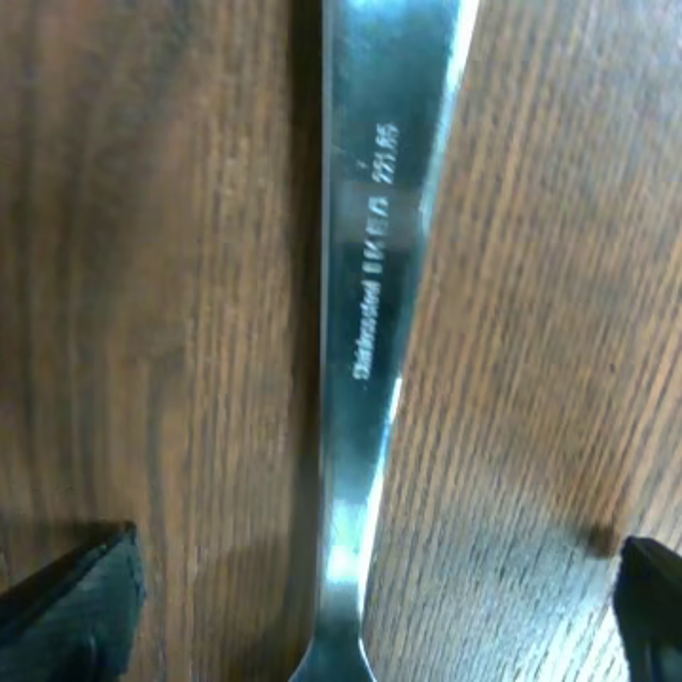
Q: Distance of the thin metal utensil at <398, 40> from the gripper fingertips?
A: 0.073 meters.
